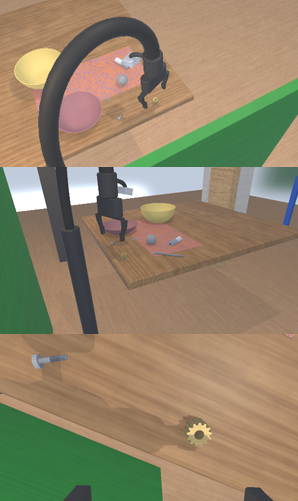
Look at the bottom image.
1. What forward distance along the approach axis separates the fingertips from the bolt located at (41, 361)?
Approx. 75 millimetres.
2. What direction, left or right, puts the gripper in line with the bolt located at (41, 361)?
Pretty sure it's left.
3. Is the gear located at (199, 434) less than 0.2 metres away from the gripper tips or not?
yes
